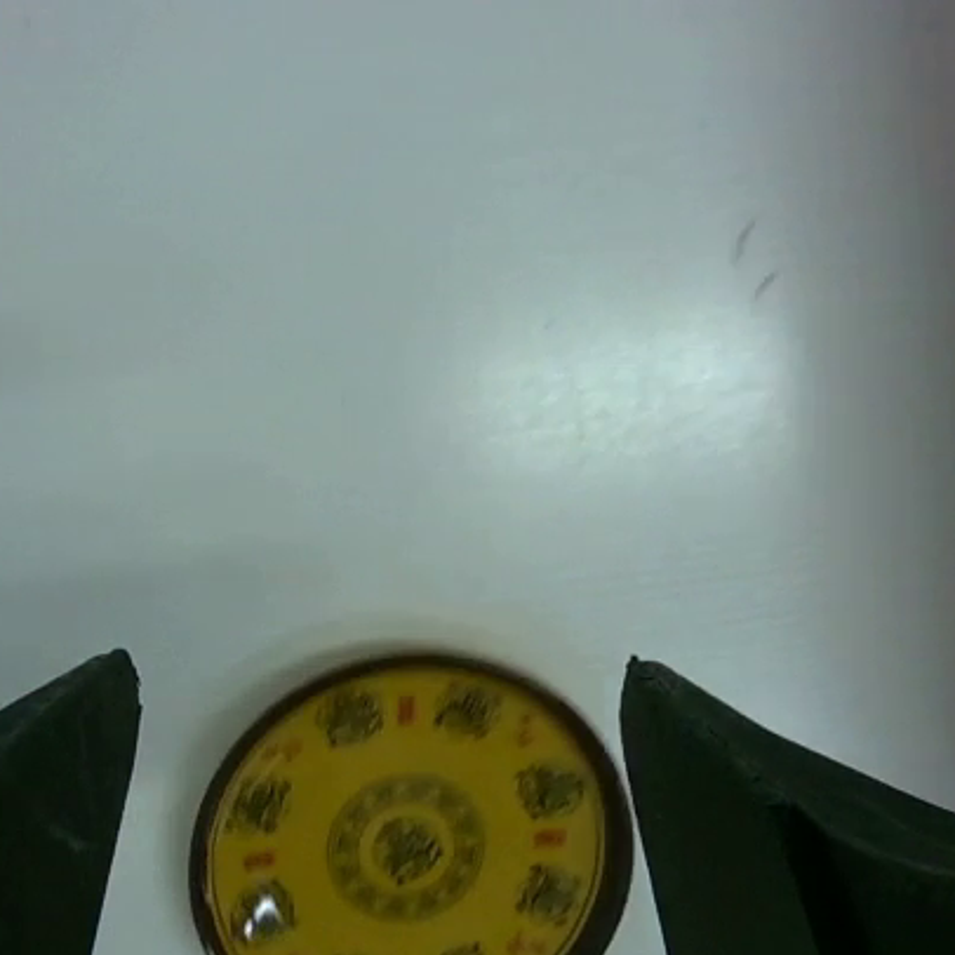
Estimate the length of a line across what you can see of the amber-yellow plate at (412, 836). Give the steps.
Real size ~ 15.4 cm
Edges: (191, 859), (629, 859)
Size in pixels = 629 - 191 = 438 px
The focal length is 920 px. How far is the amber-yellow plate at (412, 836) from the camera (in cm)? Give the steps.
Depth = focal length * real size / size in pixels = 920 * 15.4 / 438 = 32.3 cm
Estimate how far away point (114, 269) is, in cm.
28.4
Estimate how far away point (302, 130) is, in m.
0.29
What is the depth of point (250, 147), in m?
0.28
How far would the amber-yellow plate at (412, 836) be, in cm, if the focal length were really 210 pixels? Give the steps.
Depth = focal length * real size / size in pixels = 210 * 15.4 / 438 = 7.4 cm
